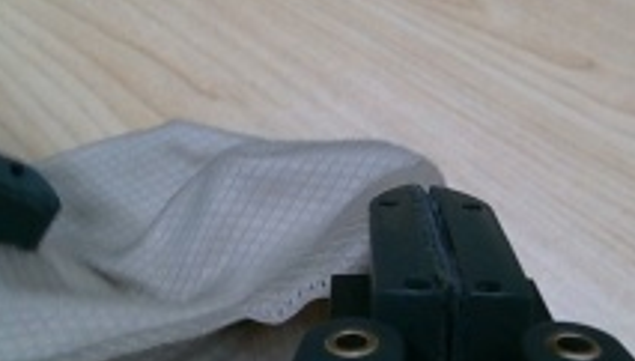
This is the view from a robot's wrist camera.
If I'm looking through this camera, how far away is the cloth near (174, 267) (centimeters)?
16.1
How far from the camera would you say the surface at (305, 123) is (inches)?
8.4
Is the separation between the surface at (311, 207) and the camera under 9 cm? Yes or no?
No.
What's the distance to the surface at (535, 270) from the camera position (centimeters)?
17.5
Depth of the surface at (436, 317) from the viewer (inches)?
3.0
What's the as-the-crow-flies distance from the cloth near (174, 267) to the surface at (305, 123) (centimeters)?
7.3
